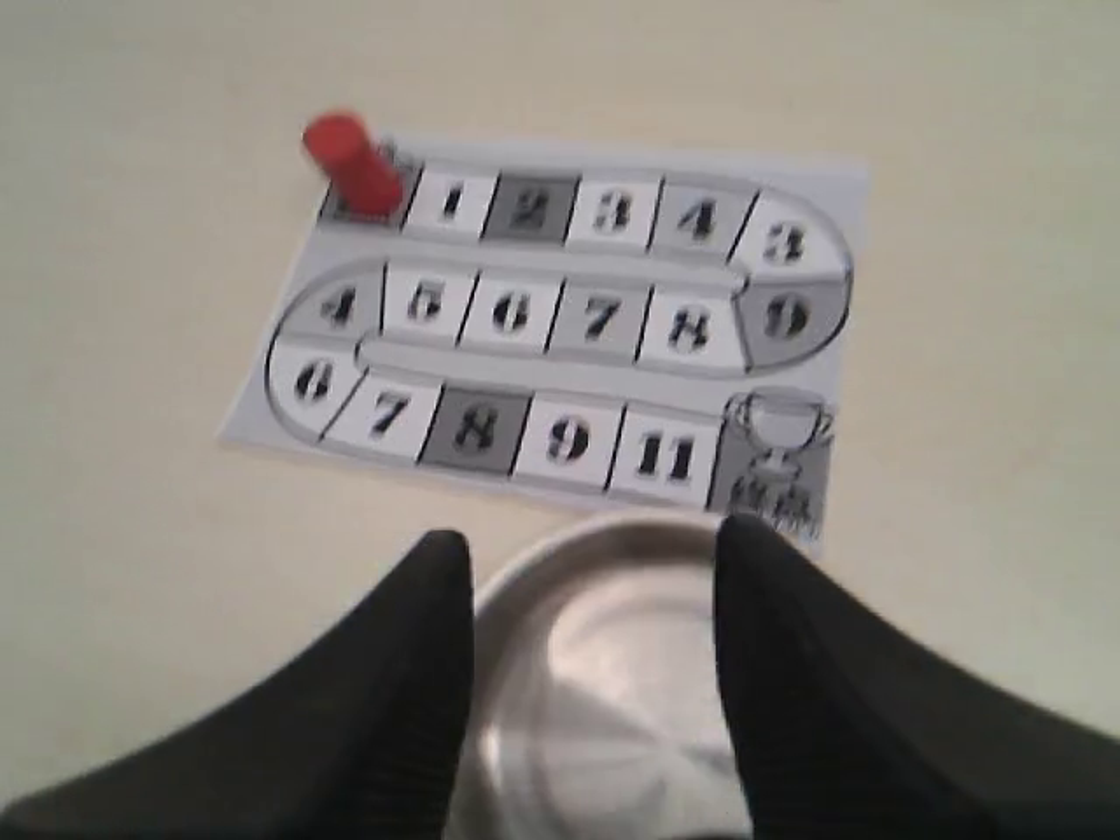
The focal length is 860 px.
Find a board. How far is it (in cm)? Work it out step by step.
Pixel: (597, 328)
Edges: (296, 259), (839, 357)
Size in pixels = √((839 - 296)² + (357 - 259)²) = 552 px
Physical size ≈ 29.5 cm
Distance = focal length × physical size / size in pixels = 860 × 29.5 / 552 = 46.0 cm
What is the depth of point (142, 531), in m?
0.429
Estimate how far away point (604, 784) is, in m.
0.343
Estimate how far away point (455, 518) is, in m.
0.402
